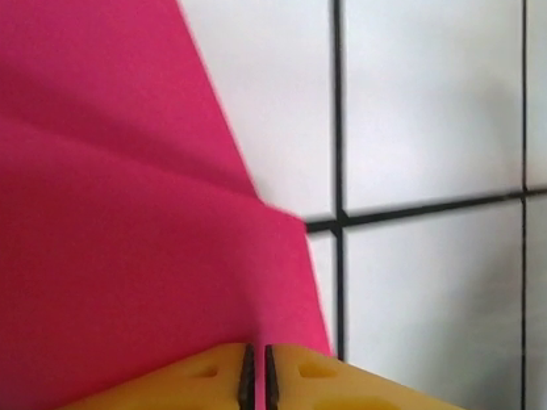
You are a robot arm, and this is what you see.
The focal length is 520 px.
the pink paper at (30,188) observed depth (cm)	6.3
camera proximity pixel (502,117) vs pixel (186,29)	pixel (186,29)
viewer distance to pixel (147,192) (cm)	7.4
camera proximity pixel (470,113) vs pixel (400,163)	pixel (400,163)
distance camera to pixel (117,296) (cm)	7.3
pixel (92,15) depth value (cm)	7.5
